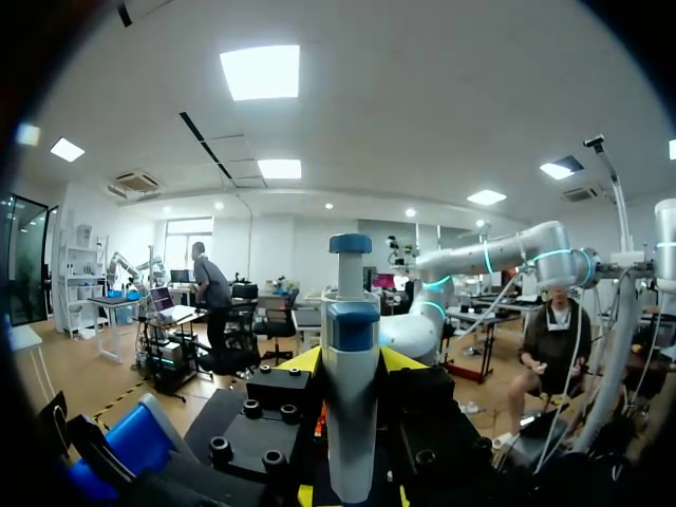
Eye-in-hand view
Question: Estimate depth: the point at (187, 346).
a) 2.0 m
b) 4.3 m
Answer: a

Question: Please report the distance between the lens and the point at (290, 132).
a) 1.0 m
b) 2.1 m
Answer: b

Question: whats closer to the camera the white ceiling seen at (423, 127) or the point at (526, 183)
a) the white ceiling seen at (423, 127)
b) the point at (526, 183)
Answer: a

